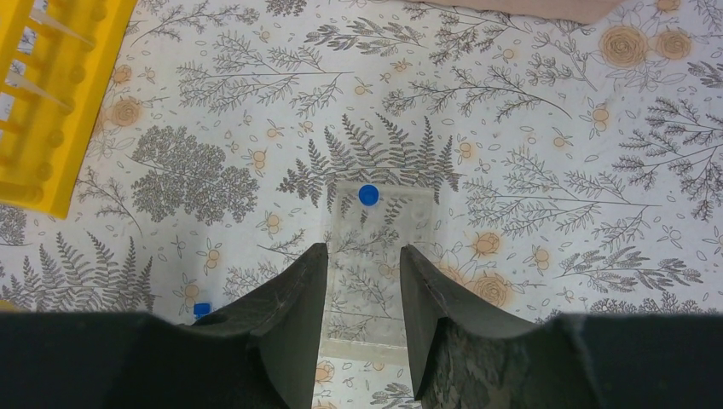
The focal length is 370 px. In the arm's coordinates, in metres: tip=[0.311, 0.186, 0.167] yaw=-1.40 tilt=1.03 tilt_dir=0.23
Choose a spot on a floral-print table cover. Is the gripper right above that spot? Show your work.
Floral-print table cover: pixel (546, 118)
Going straight down, the gripper lands at: (384, 258)
Error right in the image ~ 0.141 m
Error up in the image ~ 0.117 m
Image right, in the arm's axes = (cos(yaw), sin(yaw)) = (cos(-1.40), sin(-1.40)) = (0.170, -0.985)
Image up, in the arm's axes = (-sin(yaw), cos(yaw)) = (0.985, 0.170)
Move = error right * image right + error up * image up = 0.141 * (0.170, -0.985) + 0.117 * (0.985, 0.170) = (0.139, -0.119) m
New position = tip + move = (0.311, 0.186) + (0.139, -0.119) = (0.450, 0.067) m
Length of the move = sqrt(0.139**2 + (-0.119)**2) = 0.183 m
Lined up (within 0.02 m)? 0.183 >= 0.02, so no
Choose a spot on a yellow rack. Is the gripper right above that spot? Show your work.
Yellow rack: pixel (46, 128)
Going straight down, the gripper lands at: (384, 258)
Error right in the image ~ -0.308 m
Error up in the image ~ 0.121 m
Image right, in the arm's axes = (cos(yaw), sin(yaw)) = (cos(-1.40), sin(-1.40)) = (0.170, -0.985)
Image up, in the arm's axes = (-sin(yaw), cos(yaw)) = (0.985, 0.170)
Move = error right * image right + error up * image up = -0.308 * (0.170, -0.985) + 0.121 * (0.985, 0.170) = (0.067, 0.324) m
New position = tip + move = (0.311, 0.186) + (0.067, 0.324) = (0.378, 0.510) m
Length of the move = sqrt(0.067**2 + 0.324**2) = 0.331 m
Lined up (within 0.02 m)? 0.331 >= 0.02, so no
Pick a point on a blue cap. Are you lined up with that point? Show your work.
Blue cap: pixel (367, 192)
Going straight down, the gripper lands at: (384, 258)
Error right in the image ~ -0.004 m
Error up in the image ~ 0.040 m
Image right, in the arm's axes = (cos(yaw), sin(yaw)) = (cos(-1.40), sin(-1.40)) = (0.170, -0.985)
Image up, in the arm's axes = (-sin(yaw), cos(yaw)) = (0.985, 0.170)
Move = error right * image right + error up * image up = -0.004 * (0.170, -0.985) + 0.040 * (0.985, 0.170) = (0.039, 0.011) m
New position = tip + move = (0.311, 0.186) + (0.039, 0.011) = (0.350, 0.197) m
Length of the move = sqrt(0.039**2 + 0.011**2) = 0.041 m
Lined up (within 0.02 m)? 0.041 >= 0.02, so no
